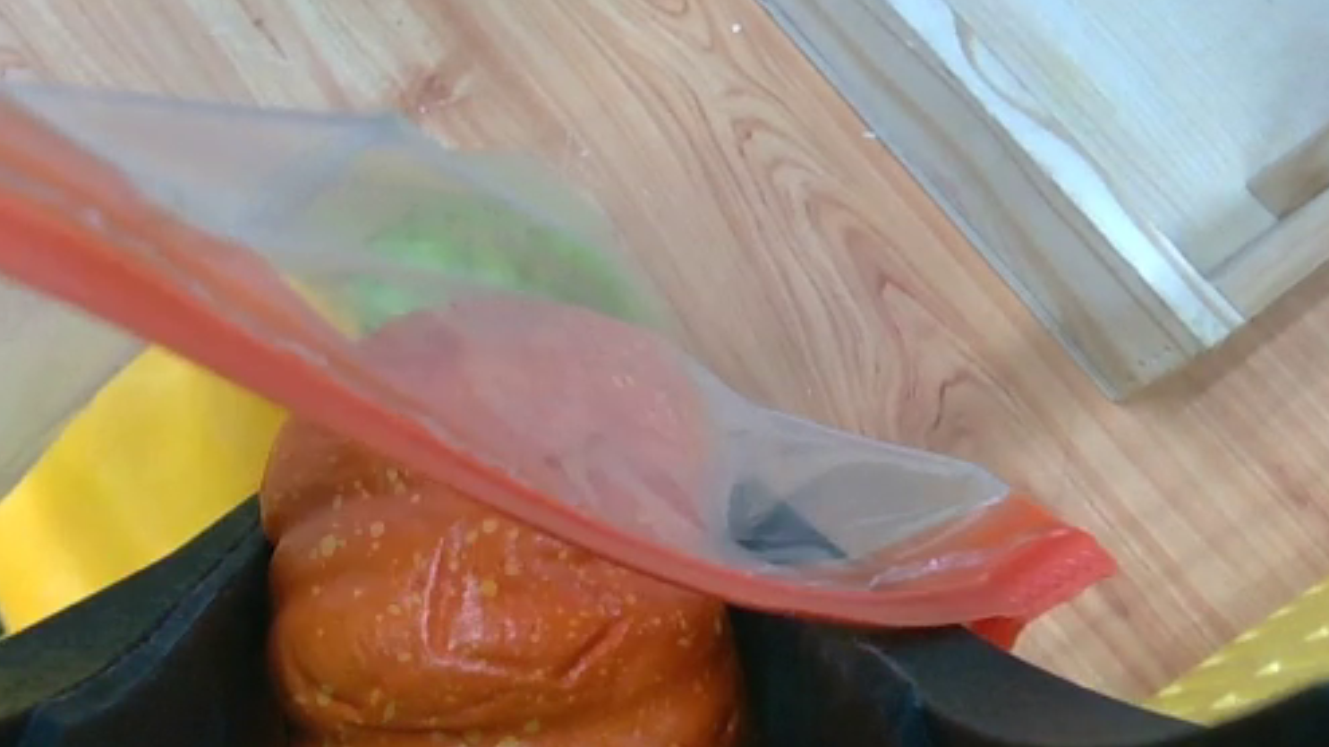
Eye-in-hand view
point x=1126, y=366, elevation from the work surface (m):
0.018
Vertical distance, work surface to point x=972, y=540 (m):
0.221
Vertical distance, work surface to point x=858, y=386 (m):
0.000
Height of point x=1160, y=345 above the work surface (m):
0.037
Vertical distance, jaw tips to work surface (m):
0.173
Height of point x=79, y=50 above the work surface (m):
0.000
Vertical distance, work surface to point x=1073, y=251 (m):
0.037
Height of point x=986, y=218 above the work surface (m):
0.015
